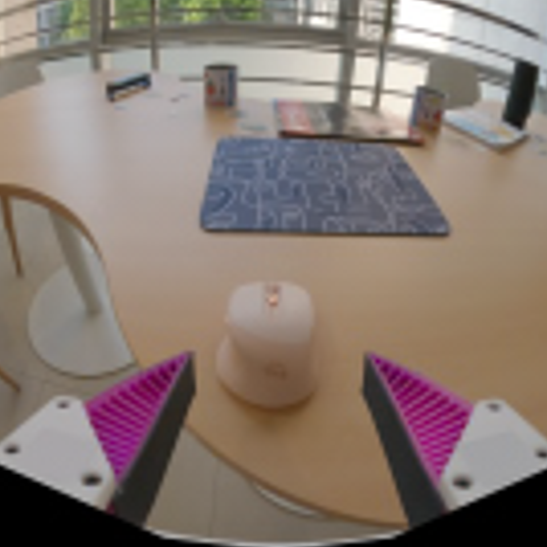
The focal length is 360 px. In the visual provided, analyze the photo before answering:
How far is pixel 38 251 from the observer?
1.453m

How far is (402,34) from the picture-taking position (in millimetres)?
1636

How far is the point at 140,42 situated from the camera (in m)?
1.683

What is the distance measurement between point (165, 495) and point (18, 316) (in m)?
0.922

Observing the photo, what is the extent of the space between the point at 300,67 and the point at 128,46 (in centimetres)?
104.6

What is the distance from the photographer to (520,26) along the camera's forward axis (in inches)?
54.41

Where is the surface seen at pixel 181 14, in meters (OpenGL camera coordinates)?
(-0.534, 1.440, -1.575)

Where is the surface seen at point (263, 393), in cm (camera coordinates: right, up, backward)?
(-0.7, -8.2, -23.2)

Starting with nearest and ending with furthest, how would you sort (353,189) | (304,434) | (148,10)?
(304,434) → (353,189) → (148,10)

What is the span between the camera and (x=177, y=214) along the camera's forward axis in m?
0.396

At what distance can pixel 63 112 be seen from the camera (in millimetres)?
671

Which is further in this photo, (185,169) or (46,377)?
(46,377)

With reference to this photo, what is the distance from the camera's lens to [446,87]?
54.73 inches

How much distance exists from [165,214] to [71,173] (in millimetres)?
204

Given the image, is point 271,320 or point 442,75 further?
point 442,75

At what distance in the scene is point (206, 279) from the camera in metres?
0.327

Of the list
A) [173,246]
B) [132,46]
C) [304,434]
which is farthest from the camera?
[132,46]

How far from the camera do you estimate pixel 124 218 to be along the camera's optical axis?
0.386 metres

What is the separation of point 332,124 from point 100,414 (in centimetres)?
63.4

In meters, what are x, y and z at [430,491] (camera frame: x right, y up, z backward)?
(0.039, -0.057, -0.071)

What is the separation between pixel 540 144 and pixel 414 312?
0.816 m

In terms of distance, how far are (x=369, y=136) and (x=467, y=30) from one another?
72.89 inches

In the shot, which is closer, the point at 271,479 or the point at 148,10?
the point at 271,479
